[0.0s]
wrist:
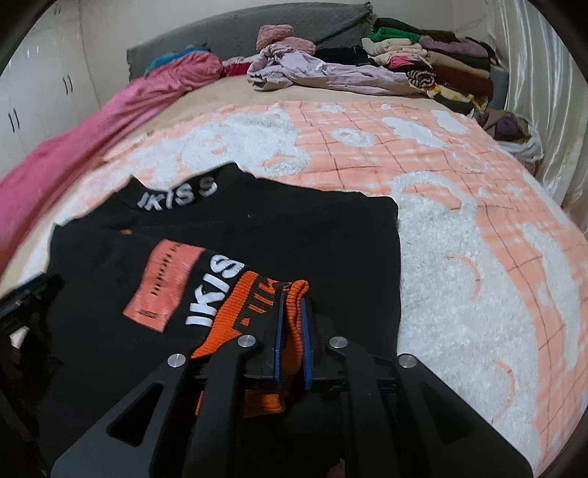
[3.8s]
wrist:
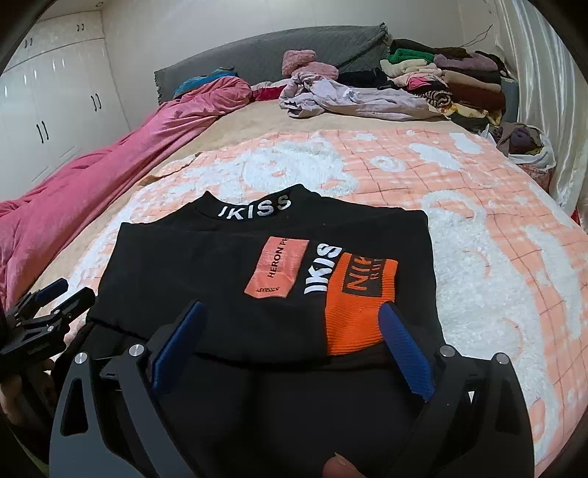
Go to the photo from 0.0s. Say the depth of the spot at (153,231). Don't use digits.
seventeen centimetres

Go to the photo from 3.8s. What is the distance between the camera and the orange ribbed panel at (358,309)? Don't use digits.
fifteen centimetres

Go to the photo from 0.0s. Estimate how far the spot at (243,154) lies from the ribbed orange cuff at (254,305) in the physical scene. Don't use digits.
twenty-two centimetres

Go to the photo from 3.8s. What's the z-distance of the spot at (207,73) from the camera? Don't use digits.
one hundred forty-nine centimetres

